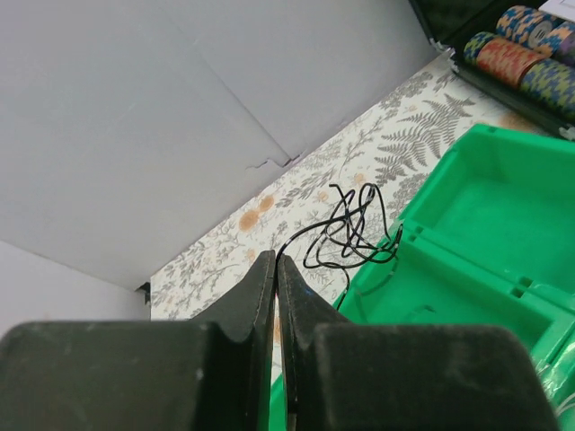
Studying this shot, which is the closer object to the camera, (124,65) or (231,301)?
(231,301)

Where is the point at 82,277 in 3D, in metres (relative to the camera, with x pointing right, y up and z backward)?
(-0.348, -0.104, -0.614)

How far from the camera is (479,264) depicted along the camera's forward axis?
0.866ft

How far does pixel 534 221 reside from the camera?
1.067 feet

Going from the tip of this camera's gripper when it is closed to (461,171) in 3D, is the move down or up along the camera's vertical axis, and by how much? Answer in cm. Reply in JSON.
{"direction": "up", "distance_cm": 6.8}

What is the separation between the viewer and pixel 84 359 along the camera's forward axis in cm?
3.1

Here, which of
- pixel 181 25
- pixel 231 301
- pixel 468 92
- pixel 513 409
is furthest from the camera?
pixel 468 92

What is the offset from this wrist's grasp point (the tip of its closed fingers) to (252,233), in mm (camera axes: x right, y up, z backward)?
(-42, -4, -407)

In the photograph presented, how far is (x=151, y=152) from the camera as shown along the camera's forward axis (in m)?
0.512

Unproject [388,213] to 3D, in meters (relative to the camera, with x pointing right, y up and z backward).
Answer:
(0.131, 0.007, -0.428)

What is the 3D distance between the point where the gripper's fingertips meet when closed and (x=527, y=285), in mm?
195

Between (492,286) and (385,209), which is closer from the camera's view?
(492,286)

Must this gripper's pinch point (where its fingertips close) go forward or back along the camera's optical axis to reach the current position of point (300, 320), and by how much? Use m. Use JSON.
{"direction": "back", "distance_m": 0.072}

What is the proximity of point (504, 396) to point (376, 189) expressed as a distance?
1.449 ft

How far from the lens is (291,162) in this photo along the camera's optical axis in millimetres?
582

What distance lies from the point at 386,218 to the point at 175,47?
0.334m

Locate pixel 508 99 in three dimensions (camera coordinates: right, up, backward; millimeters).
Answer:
(247, 130, -378)

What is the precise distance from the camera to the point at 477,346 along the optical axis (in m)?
0.033

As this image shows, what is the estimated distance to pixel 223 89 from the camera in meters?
0.480

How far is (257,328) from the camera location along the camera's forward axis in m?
0.071

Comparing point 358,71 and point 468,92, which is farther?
point 358,71

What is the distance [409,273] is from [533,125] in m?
0.207

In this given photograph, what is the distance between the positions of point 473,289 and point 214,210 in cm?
43.0

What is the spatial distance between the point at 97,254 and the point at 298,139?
395mm

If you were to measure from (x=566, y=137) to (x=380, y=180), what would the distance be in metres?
0.193

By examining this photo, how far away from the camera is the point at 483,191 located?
368 mm

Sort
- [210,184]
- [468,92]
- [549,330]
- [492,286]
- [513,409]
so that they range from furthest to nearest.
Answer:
[210,184] → [468,92] → [492,286] → [549,330] → [513,409]
